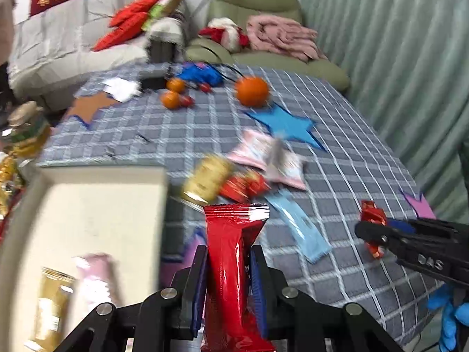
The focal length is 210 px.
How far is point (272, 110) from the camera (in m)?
0.43
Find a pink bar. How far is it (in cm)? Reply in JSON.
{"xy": [93, 281], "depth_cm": 16.6}
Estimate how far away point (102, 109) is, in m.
0.37
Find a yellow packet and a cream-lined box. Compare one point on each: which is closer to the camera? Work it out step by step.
Yellow packet: pixel (208, 176), depth ≈ 26.8 cm
Cream-lined box: pixel (93, 211), depth ≈ 22.4 cm
Compare the depths: 22.4 < 26.8
Closer: cream-lined box
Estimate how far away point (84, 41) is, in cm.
105.8
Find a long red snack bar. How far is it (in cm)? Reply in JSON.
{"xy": [233, 292], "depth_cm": 9.7}
